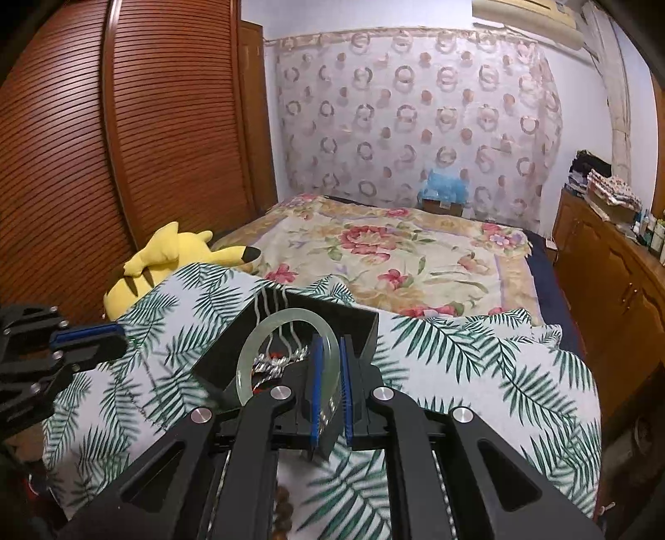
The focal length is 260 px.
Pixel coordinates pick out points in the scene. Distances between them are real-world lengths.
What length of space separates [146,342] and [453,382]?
0.389 m

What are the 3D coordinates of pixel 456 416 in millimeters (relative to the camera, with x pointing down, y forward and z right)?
(42, 64, 39)

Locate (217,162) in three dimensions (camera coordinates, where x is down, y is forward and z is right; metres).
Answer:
(-0.567, 1.054, -0.544)

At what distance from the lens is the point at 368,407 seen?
7.6cm

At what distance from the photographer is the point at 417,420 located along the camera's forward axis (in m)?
0.065

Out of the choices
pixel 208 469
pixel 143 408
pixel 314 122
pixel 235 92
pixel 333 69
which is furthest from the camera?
pixel 314 122

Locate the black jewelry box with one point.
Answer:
(353,328)

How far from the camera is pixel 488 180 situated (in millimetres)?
1543

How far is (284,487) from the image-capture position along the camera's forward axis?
153 mm

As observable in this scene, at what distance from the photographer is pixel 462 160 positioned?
5.180ft

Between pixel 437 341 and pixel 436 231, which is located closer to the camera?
pixel 437 341

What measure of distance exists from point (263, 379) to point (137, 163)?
0.955m

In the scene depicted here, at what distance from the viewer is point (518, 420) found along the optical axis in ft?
0.548

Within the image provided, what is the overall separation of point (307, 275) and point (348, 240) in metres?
0.316

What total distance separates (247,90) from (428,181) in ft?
4.672

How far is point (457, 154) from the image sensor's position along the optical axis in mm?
1572

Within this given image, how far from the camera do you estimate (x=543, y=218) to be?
4.738 ft

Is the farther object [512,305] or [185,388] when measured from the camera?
[512,305]
